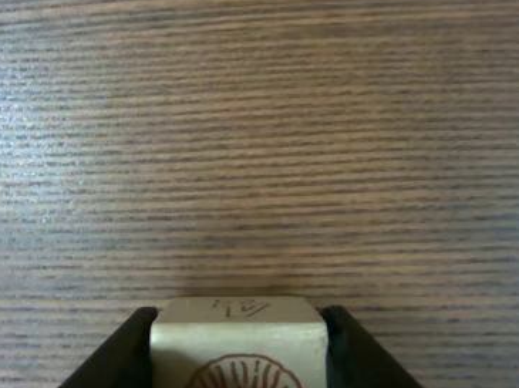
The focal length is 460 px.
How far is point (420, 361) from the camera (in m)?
0.106
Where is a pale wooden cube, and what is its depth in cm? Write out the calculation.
Position in the image: (238, 347)
Edge pixels: (152, 360), (324, 360)
Apparent span = 324 - 152 = 172 px
Actual span ~ 2.8 cm
Distance from the camera = focal length * actual span / apparent span = 460 * 2.8 / 172 = 7.5 cm
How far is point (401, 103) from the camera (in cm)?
10.6
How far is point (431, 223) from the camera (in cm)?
10.5
